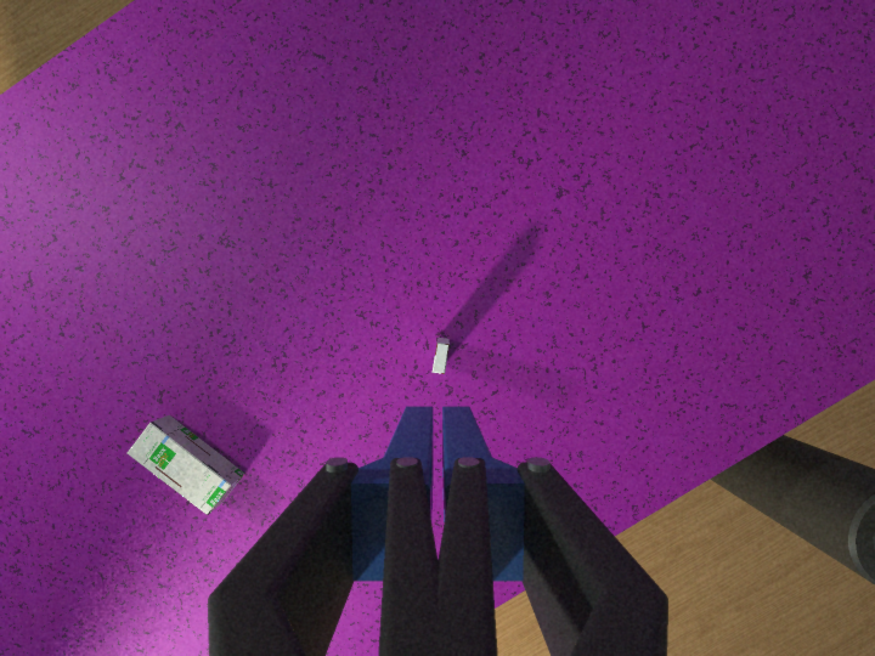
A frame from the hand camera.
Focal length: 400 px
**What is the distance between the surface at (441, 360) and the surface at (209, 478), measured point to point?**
Roughly 8.6 inches

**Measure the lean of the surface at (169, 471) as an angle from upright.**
Roughly 90 degrees

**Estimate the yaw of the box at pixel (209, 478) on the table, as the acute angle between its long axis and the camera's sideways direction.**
Roughly 38 degrees

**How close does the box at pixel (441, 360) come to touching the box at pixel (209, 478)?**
Roughly 7.6 inches

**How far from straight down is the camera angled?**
Roughly 3 degrees

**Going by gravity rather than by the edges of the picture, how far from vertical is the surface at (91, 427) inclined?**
Roughly 90 degrees

